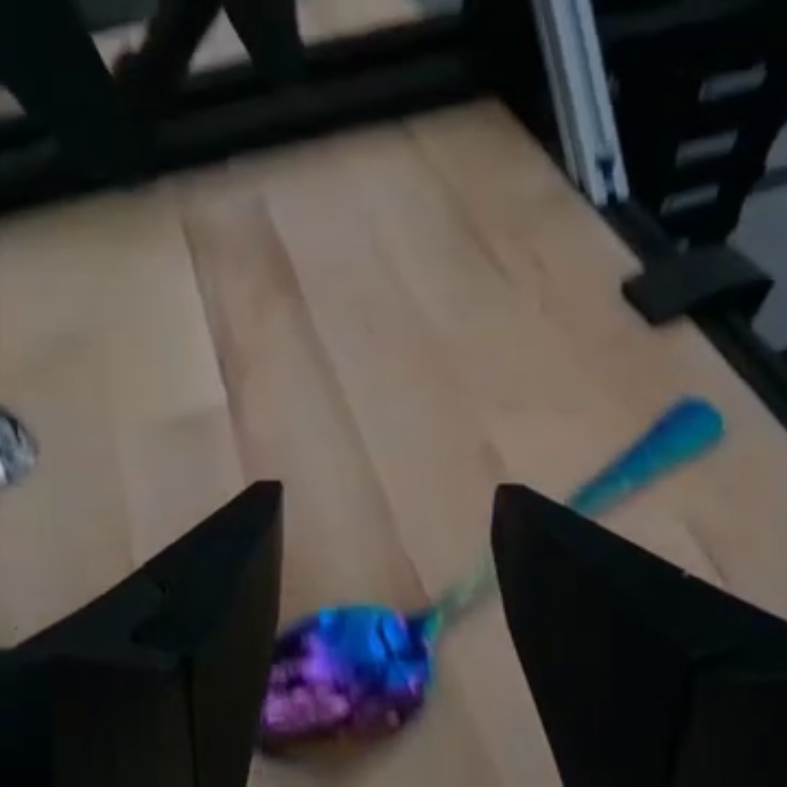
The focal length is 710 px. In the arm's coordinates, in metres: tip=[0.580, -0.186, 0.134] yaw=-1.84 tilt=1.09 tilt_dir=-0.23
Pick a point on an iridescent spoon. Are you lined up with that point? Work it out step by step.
Iridescent spoon: at (355, 654)
Spot straight below the gripper: (409, 760)
Offset right in the picture ≈ -0.013 m
Offset up in the picture ≈ 0.022 m
Picture right, in the arm's axes = (cos(yaw), sin(yaw)) = (cos(-1.84), sin(-1.84)) = (-0.266, -0.964)
Picture up, in the arm's axes = (-sin(yaw), cos(yaw)) = (0.964, -0.266)
Move = offset right * picture right + offset up * picture up = -0.013 * (-0.266, -0.964) + 0.022 * (0.964, -0.266) = (0.025, 0.007) m
Target = tip + move = (0.580, -0.186) + (0.025, 0.007) = (0.605, -0.179) m
Distance to move = sqrt(0.025^2 + 0.007^2) = 0.026 m
Lined up (within 0.02 m)? 0.026 >= 0.02, so no
